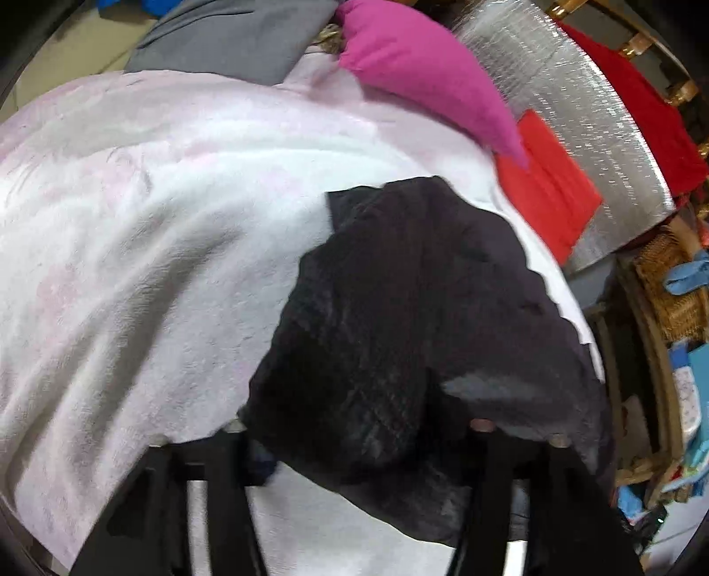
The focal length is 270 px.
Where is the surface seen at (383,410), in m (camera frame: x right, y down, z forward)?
(0.010, 0.036, 0.086)

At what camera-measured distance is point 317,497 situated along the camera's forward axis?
0.359 feet

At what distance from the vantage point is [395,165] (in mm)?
308

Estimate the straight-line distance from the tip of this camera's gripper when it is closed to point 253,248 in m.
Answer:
0.093

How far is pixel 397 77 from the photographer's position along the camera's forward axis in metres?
0.250

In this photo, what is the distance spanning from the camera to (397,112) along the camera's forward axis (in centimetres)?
34.4

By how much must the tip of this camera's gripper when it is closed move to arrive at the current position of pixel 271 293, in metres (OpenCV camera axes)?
(-0.046, -0.040, 0.017)

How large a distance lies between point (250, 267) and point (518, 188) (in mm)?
694

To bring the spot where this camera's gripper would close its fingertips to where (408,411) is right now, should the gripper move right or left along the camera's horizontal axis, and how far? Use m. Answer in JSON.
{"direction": "right", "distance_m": 0.019}

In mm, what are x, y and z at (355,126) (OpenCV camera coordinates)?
(3, -251, 327)

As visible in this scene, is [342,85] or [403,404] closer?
[403,404]

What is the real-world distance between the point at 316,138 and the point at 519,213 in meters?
0.569

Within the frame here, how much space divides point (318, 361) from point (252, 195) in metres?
0.137

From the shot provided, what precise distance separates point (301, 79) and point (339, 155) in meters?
0.223

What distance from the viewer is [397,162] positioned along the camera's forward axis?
12.59 inches

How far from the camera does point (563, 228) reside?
591mm

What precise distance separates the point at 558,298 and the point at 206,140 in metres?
0.647

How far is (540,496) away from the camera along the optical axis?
4.5cm

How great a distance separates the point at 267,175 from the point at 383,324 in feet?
0.508

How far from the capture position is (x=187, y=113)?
17.5cm

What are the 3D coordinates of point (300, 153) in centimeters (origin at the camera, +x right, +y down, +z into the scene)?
(-4.8, -13.6, 21.6)

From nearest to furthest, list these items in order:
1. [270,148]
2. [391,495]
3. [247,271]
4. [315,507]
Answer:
1. [391,495]
2. [315,507]
3. [247,271]
4. [270,148]

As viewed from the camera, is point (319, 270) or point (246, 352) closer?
point (319, 270)

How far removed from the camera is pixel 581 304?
0.890 m

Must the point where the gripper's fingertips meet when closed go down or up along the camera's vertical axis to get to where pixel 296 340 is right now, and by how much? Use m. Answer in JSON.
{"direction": "up", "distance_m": 0.022}

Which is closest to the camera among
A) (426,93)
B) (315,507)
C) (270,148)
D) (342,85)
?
(315,507)

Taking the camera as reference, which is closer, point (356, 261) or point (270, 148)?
point (356, 261)
